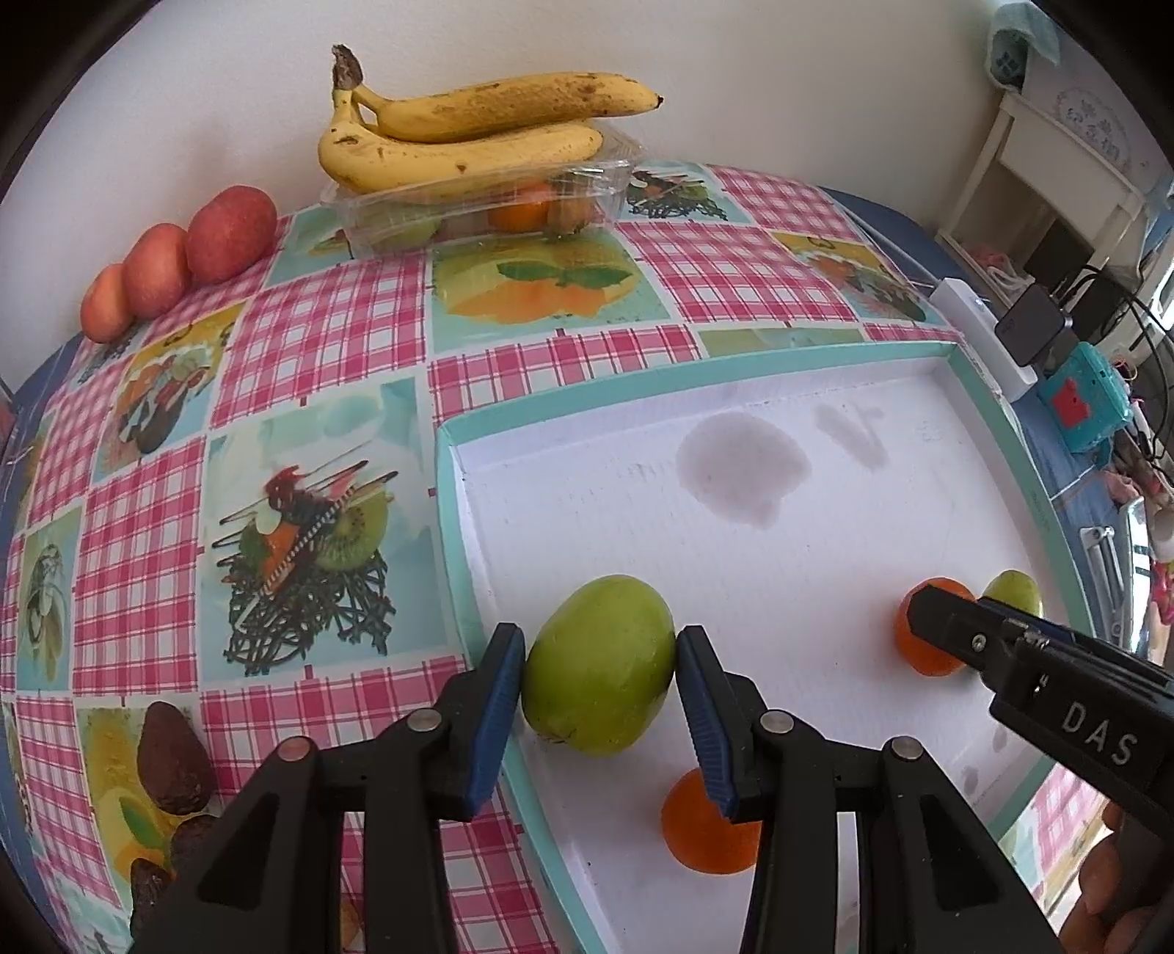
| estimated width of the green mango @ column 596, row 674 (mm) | 36 |
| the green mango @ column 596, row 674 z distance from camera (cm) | 10.2 |
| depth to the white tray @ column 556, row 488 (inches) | 6.5 |
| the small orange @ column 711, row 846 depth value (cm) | 9.6 |
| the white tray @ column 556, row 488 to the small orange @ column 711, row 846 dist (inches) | 5.1 |
